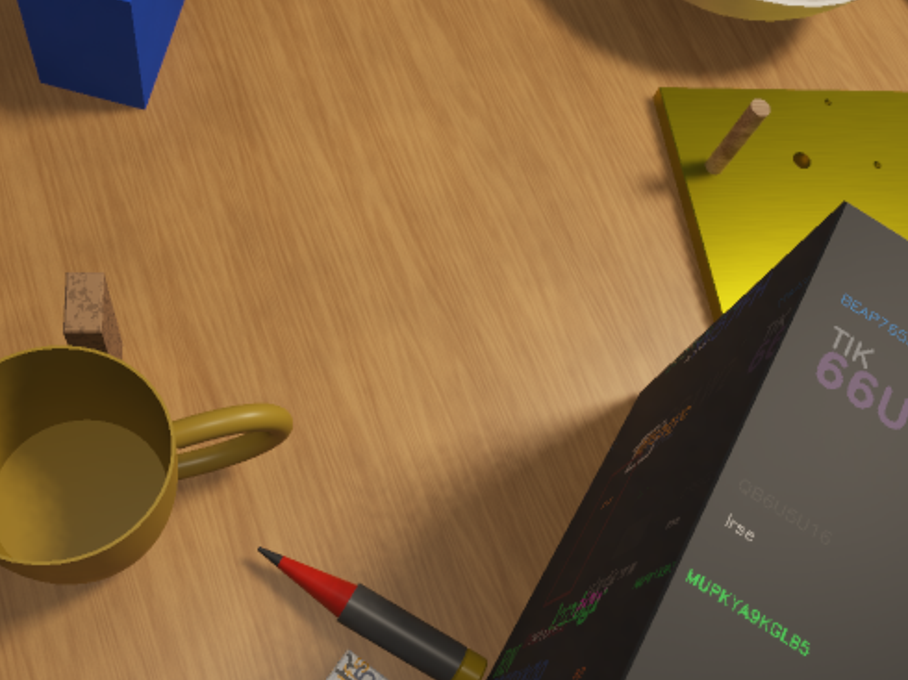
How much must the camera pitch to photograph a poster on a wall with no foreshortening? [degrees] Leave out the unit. 62
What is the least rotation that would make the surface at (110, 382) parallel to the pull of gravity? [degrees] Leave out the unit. 2
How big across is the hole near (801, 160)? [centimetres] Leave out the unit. 1.0
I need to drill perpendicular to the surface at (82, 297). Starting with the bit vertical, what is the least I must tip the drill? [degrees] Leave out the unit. 0
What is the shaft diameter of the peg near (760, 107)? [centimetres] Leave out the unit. 1.0
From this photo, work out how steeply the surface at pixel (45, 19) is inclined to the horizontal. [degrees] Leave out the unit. 90
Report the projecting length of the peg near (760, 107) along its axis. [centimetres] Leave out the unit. 4.6
